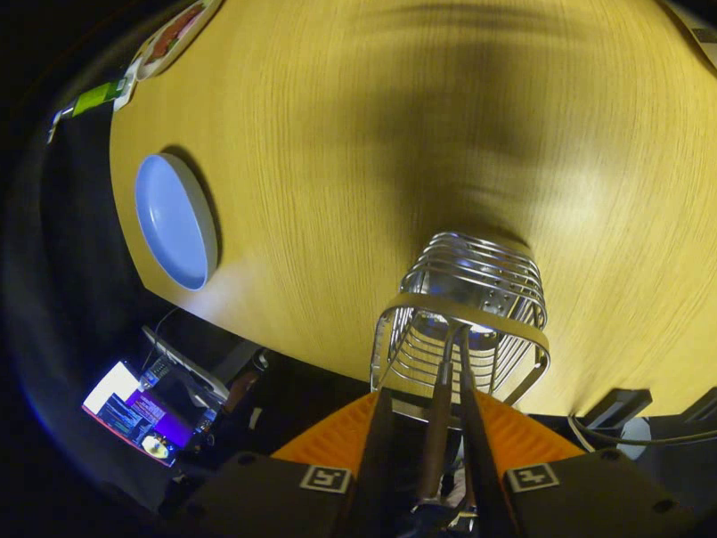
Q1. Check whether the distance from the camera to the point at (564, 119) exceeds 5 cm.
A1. Yep.

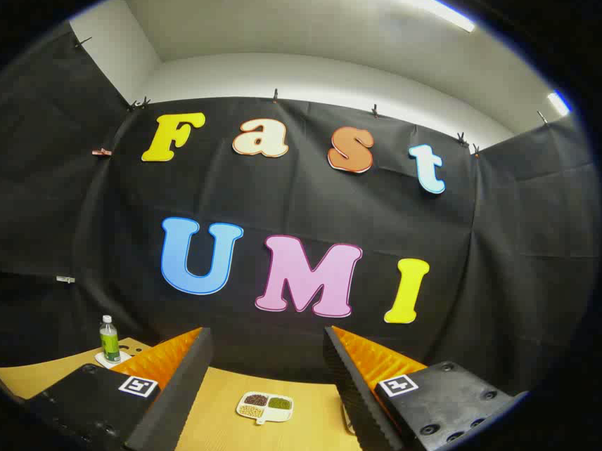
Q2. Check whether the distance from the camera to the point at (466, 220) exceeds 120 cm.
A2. Nope.

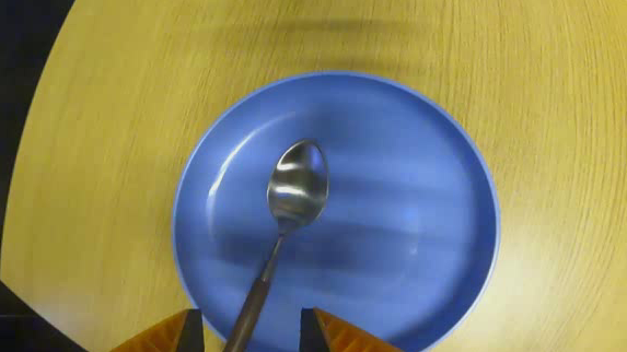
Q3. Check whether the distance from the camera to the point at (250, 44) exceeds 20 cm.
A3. Yep.

